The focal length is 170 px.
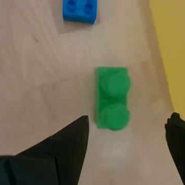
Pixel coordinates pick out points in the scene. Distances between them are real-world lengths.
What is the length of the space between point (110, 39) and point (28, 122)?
4.60 inches

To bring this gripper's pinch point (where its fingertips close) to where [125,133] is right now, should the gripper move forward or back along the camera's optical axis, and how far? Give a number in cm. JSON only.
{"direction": "forward", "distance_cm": 7.7}

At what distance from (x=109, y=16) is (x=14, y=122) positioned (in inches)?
5.55

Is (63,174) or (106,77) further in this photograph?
(106,77)

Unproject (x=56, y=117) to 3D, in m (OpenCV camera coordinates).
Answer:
(-0.036, 0.026, 0.173)

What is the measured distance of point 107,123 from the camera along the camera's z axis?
15.3cm

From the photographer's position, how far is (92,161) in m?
0.182

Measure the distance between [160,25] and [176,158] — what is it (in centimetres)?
14.6

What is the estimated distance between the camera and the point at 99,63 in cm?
17.3

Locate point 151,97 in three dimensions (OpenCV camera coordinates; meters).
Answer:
(0.068, 0.006, 0.185)

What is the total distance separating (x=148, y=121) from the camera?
187 mm

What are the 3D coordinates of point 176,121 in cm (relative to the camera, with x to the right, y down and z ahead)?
(4.8, 1.6, 9.0)

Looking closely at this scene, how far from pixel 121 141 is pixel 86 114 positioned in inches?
1.96

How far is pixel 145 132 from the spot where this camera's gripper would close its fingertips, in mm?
94

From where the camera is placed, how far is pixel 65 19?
0.163 m

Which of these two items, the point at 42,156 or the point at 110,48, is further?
the point at 110,48

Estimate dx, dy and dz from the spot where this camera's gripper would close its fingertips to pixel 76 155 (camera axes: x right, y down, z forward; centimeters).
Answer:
(-3.0, 1.1, -2.7)

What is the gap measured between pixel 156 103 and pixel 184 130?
0.113 metres

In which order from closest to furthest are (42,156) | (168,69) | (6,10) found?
1. (42,156)
2. (6,10)
3. (168,69)

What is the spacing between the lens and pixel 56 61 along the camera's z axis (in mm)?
168

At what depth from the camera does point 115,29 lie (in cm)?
17.2

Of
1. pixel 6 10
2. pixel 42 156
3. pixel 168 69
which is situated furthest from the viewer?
pixel 168 69

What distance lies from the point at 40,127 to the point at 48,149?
113mm

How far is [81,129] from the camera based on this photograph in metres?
0.087

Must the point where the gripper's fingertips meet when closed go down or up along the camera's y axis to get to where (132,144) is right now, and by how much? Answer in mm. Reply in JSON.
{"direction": "down", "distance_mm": 41}

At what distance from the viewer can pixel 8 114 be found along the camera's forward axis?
0.545 feet
